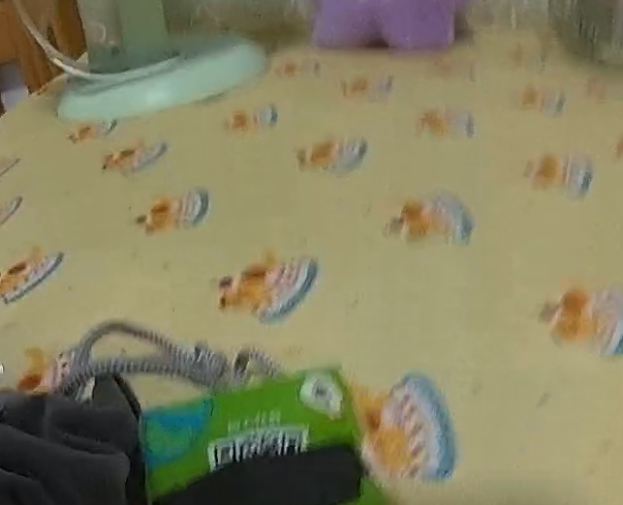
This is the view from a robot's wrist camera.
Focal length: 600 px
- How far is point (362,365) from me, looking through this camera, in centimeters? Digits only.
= 18.1
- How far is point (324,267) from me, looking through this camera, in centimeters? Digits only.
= 22.6
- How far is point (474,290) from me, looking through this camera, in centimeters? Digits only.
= 20.8
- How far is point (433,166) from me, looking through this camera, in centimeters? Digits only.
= 29.2
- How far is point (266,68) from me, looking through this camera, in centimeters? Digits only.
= 46.5
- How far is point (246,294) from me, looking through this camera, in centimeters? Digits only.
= 21.6
